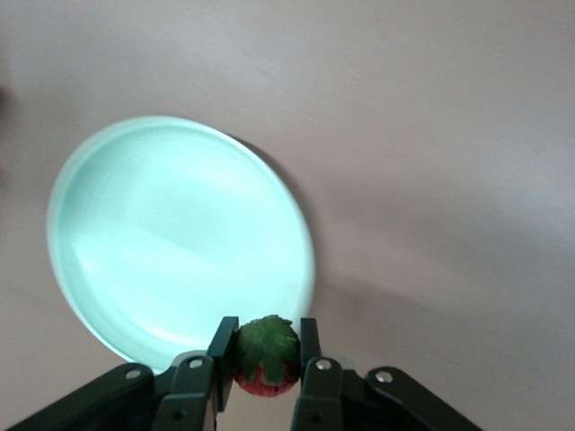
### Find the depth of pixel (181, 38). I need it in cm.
Around 23.9 centimetres.

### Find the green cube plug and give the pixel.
I don't see a green cube plug.

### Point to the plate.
(135, 225)

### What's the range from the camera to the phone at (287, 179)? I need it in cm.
I don't see any phone in this image.

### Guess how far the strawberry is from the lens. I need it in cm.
Around 13.6 centimetres.

